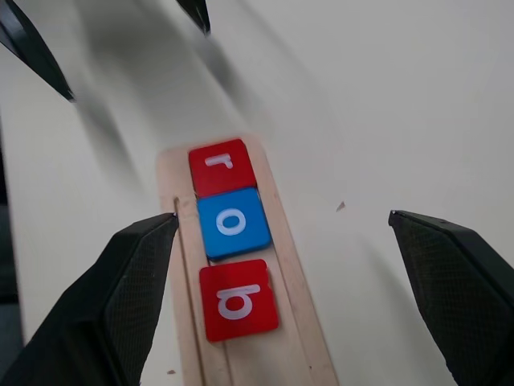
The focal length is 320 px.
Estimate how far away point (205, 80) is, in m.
0.203
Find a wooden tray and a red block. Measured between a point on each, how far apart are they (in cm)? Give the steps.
Wooden tray: pixel (290, 355), depth: about 13.3 cm
Red block: pixel (238, 301), depth: about 13.7 cm
Gap across the image: about 3.1 cm
Depth gap = 13.7 - 13.3 = 0.4 cm
Total distance = sqrt(gap across the image^2 + depth gap^2) = sqrt(3.1^2 + 0.4^2) = 3.1 cm
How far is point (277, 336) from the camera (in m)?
0.136
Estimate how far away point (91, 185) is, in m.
0.172
